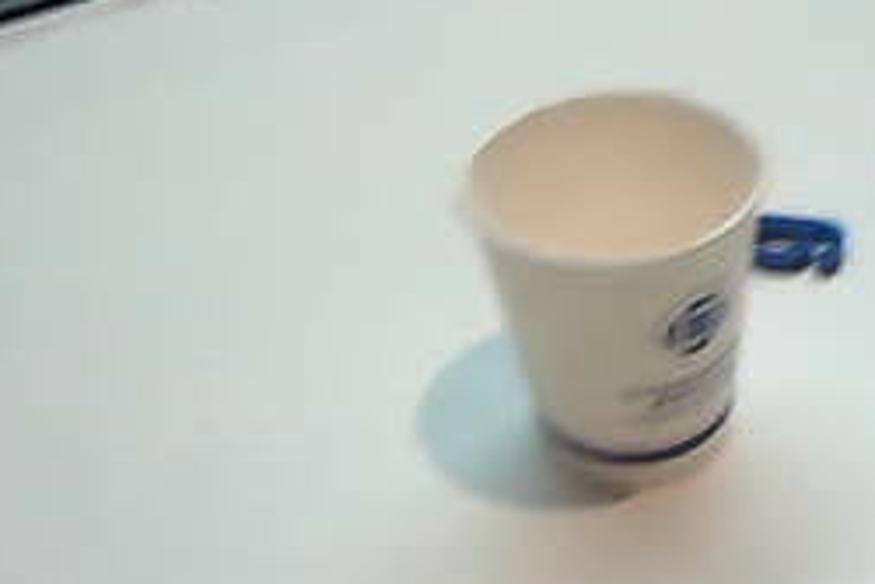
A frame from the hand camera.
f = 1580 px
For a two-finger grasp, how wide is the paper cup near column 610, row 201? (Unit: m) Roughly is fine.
0.06
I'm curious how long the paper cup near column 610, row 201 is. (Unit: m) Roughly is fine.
0.09
